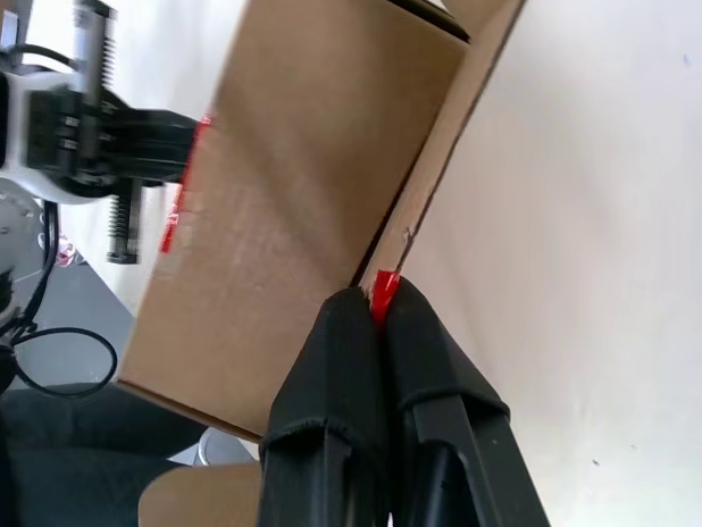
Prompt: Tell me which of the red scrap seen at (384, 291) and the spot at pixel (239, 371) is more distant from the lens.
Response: the spot at pixel (239, 371)

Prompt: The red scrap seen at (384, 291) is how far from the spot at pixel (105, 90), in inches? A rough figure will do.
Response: 7 in

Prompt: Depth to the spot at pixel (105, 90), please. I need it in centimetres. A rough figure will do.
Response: 19 cm

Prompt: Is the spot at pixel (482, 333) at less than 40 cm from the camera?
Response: yes

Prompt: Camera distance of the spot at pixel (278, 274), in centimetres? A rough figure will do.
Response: 13 cm

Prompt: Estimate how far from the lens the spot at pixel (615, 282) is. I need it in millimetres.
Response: 156 mm

